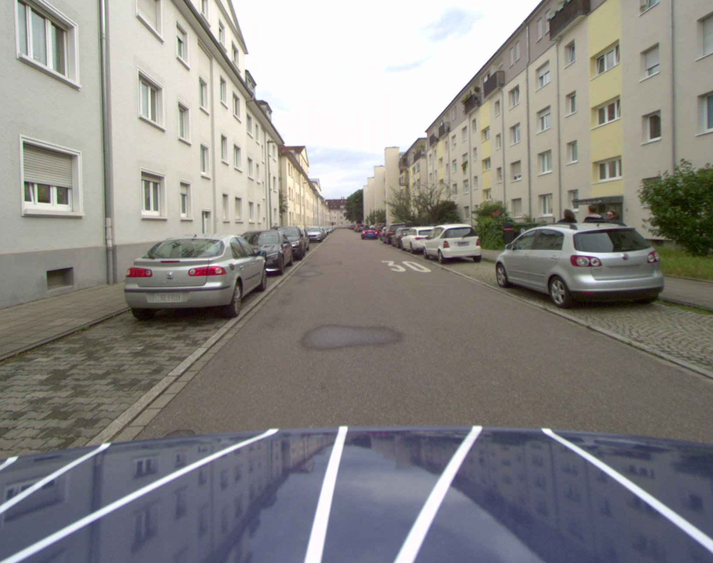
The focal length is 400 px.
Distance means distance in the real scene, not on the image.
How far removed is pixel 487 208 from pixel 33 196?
24.6 m

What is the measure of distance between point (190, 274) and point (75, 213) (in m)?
5.45

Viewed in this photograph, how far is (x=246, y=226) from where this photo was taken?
81.2 feet

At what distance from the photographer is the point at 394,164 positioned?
74095mm

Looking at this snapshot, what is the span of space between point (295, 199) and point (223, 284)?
47.8 meters

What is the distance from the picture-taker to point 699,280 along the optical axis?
9259 mm

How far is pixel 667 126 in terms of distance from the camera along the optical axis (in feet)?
50.7

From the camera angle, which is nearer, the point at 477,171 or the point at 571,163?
the point at 571,163

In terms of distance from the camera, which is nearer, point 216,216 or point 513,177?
point 216,216

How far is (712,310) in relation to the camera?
7.29 metres

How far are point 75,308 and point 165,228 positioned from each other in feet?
19.4

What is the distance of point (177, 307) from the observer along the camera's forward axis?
5.94m

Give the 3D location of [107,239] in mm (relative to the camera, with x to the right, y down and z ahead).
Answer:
(-6582, -1104, 10160)

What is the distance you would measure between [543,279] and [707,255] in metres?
7.09

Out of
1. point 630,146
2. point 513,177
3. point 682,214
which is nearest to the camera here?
point 682,214

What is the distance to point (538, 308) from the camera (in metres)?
8.55

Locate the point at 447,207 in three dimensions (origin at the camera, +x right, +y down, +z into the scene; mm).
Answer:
(9532, -7863, 41338)

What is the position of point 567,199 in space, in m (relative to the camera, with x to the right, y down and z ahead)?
(12.14, -4.75, 22.79)

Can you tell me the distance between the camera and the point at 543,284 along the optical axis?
8.11 meters

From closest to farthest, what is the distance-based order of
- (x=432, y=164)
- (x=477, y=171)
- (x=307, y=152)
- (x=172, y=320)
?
(x=172, y=320)
(x=477, y=171)
(x=432, y=164)
(x=307, y=152)

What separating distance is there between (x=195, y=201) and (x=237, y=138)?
8053mm

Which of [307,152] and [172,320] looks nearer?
[172,320]

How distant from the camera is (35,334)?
614 centimetres
